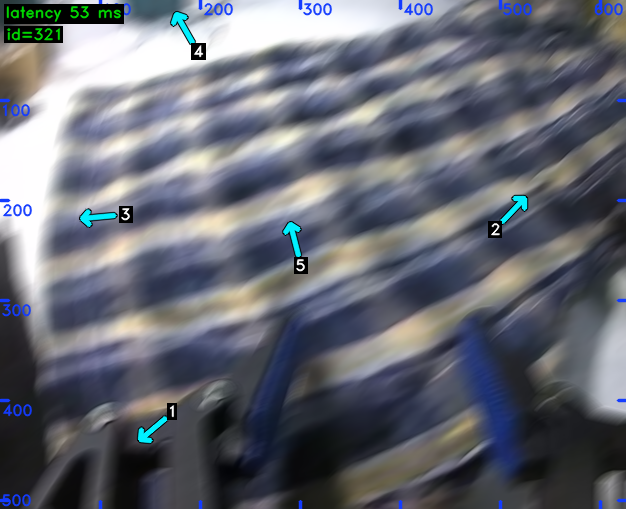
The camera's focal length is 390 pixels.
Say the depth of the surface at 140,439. 7.3 cm.
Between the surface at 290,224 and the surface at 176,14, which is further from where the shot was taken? The surface at 176,14.
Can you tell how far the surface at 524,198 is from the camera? 17.5 cm.
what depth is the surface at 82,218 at 17.9 cm.
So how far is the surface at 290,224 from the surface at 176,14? 36.3 cm.
